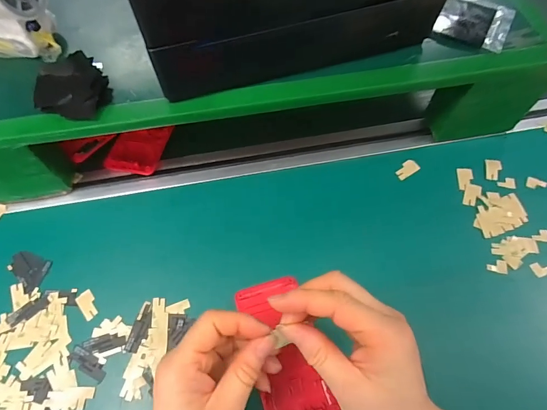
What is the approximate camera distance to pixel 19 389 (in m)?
0.29

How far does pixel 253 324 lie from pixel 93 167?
0.29 meters

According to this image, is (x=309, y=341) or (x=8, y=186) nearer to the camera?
(x=309, y=341)

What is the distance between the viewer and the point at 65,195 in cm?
38.1

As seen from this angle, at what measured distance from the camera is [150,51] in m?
0.26

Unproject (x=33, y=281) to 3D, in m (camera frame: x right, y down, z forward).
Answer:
(-0.244, 0.078, 0.336)

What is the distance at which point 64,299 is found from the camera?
32.9cm

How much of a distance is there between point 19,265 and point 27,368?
4.02 inches

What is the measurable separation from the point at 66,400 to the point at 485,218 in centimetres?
43.7

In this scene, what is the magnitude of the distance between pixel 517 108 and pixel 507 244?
14.5cm

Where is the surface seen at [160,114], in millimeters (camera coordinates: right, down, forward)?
(-103, -82, 307)

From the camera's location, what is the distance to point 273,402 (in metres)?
0.29

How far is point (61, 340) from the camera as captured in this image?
1.025ft

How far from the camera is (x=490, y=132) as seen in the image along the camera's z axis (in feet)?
1.36

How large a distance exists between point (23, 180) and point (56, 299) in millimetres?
125

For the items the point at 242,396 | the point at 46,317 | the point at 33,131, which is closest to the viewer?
the point at 242,396

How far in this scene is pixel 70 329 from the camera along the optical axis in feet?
1.04

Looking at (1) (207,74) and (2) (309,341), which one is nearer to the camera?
(2) (309,341)

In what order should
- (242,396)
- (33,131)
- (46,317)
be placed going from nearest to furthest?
(242,396) → (33,131) → (46,317)

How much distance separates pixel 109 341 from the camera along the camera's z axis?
314 millimetres

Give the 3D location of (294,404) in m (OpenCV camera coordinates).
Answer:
(0.016, 0.164, 0.288)

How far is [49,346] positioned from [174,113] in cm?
24.6

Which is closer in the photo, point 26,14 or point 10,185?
point 26,14
